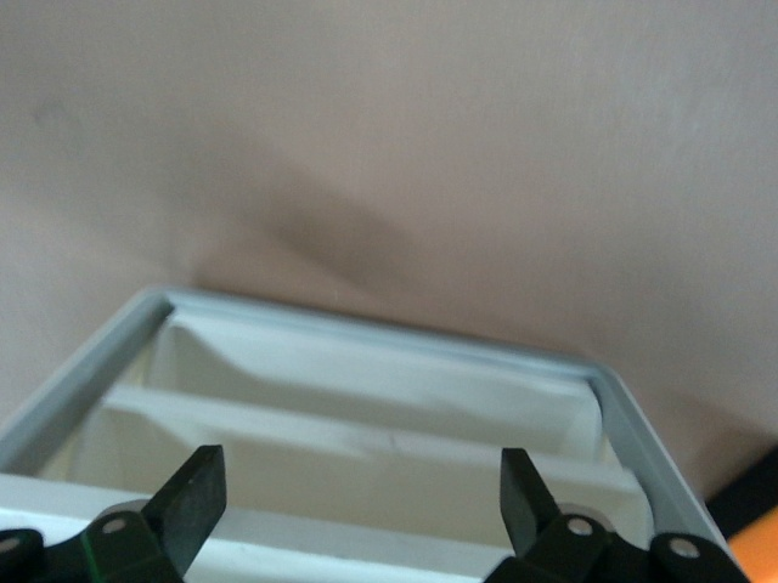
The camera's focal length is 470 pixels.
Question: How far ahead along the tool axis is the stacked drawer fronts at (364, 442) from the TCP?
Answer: approx. 1.8 inches

